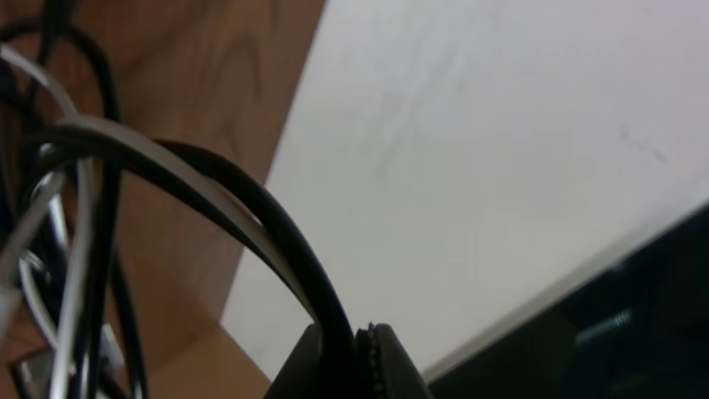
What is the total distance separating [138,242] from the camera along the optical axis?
1.590ft

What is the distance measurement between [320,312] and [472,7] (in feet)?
1.094

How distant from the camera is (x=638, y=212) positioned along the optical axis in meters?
0.331

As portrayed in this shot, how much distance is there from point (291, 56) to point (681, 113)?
0.348 metres

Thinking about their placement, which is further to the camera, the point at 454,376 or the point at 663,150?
the point at 454,376

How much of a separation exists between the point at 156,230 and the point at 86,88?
239 mm

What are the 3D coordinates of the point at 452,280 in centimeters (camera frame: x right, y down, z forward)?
(11.3, 9.4, 48.0)

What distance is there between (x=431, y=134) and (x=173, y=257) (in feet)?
1.299

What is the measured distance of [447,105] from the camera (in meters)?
0.393

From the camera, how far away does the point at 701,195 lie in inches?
11.87

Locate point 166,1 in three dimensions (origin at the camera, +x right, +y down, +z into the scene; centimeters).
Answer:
(-13.3, -14.0, 29.0)

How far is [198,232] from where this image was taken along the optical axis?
1.902 ft

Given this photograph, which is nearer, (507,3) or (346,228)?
(507,3)

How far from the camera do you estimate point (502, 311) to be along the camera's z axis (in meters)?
0.457

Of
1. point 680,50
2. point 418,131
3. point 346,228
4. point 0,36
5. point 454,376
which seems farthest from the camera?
point 454,376

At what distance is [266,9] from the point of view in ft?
1.205

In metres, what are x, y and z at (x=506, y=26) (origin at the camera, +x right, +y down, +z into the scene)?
(0.122, -0.139, 0.332)

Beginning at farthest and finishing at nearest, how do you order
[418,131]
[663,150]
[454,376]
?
1. [454,376]
2. [418,131]
3. [663,150]

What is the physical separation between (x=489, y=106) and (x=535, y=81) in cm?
4.4

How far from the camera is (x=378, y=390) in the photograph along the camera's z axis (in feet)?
0.217

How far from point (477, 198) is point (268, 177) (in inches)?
12.76

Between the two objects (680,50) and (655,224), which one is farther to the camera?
(655,224)

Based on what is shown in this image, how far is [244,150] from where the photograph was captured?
0.513m
